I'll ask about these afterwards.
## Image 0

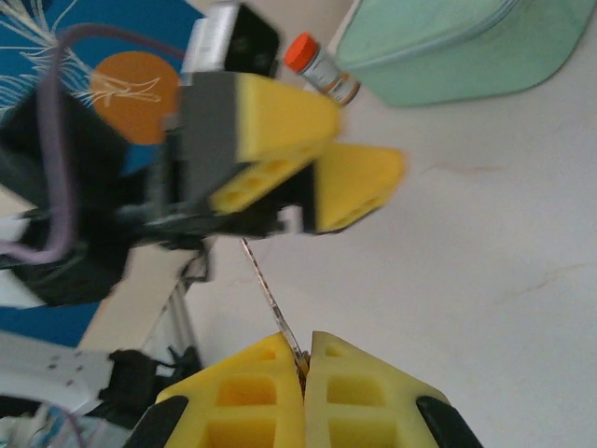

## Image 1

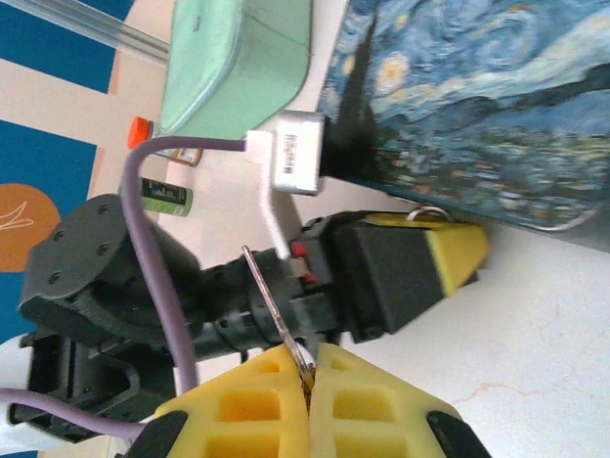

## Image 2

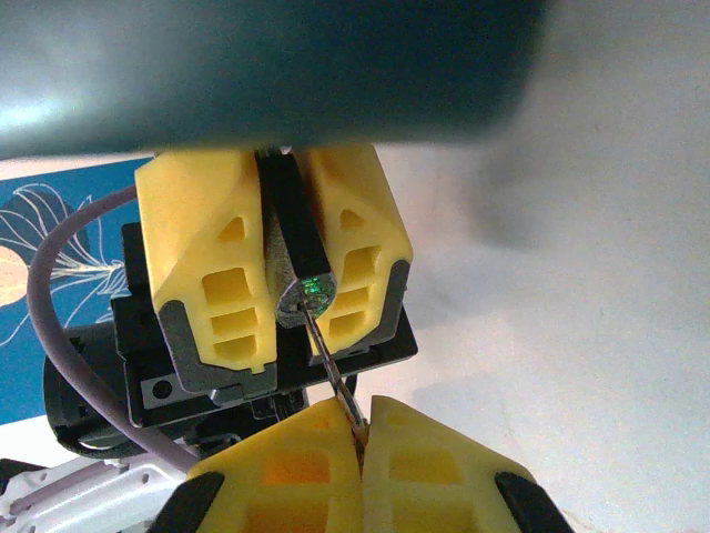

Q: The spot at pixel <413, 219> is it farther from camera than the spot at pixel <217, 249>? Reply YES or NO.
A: YES.
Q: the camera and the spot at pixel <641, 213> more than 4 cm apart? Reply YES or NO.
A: YES.
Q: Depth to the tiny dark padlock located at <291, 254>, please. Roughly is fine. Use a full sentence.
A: From where the picture was taken, the tiny dark padlock located at <291, 254> is about 8 cm away.
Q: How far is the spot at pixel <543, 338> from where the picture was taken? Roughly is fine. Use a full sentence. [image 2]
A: From the lens, the spot at pixel <543, 338> is about 15 cm away.
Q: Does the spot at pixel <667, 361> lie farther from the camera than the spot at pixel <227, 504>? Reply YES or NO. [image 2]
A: YES.
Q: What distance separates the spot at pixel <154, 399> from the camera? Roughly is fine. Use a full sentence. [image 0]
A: The spot at pixel <154, 399> lies at roughly 49 cm from the camera.
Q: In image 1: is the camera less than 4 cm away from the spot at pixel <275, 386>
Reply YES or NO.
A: NO.
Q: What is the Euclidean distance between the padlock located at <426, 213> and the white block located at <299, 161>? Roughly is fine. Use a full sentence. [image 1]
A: The straight-line distance between the padlock located at <426, 213> and the white block located at <299, 161> is 8 cm.
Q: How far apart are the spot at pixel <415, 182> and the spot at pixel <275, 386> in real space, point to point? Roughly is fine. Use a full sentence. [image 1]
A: The actual distance between the spot at pixel <415, 182> and the spot at pixel <275, 386> is close to 13 cm.
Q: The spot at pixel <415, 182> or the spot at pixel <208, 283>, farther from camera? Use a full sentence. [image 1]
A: From the camera's viewpoint, the farther of the spot at pixel <415, 182> and the spot at pixel <208, 283> is the spot at pixel <208, 283>.
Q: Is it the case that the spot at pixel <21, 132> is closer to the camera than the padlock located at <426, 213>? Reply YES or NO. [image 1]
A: NO.
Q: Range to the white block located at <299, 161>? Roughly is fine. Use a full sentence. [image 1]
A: The z-distance from the camera to the white block located at <299, 161> is 19 cm.
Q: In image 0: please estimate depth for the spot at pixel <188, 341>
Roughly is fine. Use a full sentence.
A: The spot at pixel <188, 341> has a depth from the camera of 66 cm.
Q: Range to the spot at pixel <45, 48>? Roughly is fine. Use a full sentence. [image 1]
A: The spot at pixel <45, 48> sits 71 cm from the camera.
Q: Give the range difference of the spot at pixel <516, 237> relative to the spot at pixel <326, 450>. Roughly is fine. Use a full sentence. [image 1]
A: The additional distance from the camera to the spot at pixel <516, 237>, beyond the spot at pixel <326, 450>, is 16 cm.
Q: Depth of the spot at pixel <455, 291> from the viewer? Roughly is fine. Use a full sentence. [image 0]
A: The spot at pixel <455, 291> sits 30 cm from the camera.
